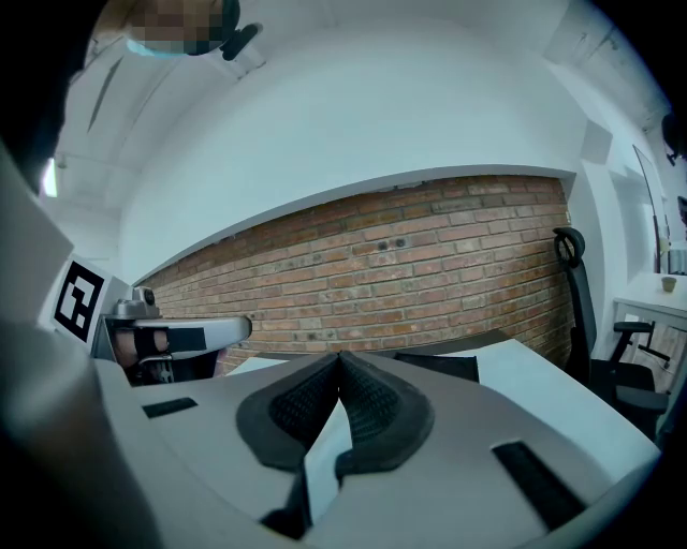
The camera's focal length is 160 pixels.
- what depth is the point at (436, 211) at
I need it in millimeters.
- ~576 mm.
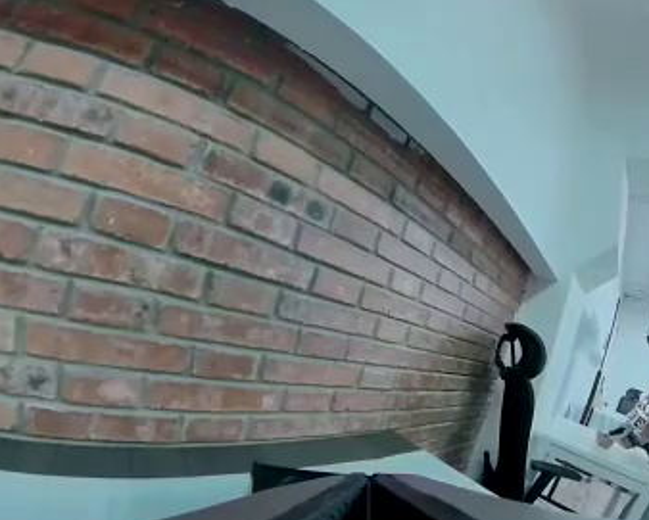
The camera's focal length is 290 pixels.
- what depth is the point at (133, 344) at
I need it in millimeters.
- ~365 mm.
